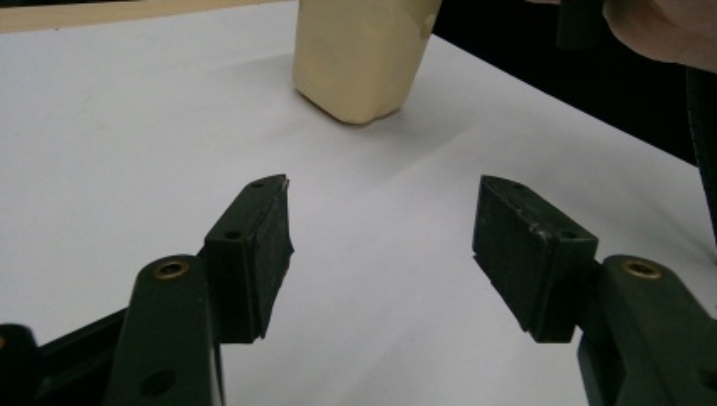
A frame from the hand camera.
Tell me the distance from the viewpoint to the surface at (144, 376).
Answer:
4.9 centimeters.
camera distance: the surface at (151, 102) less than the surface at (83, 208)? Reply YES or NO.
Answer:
NO.
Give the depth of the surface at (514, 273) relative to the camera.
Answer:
9.0 centimeters.
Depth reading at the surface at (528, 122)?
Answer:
37.4 centimeters.
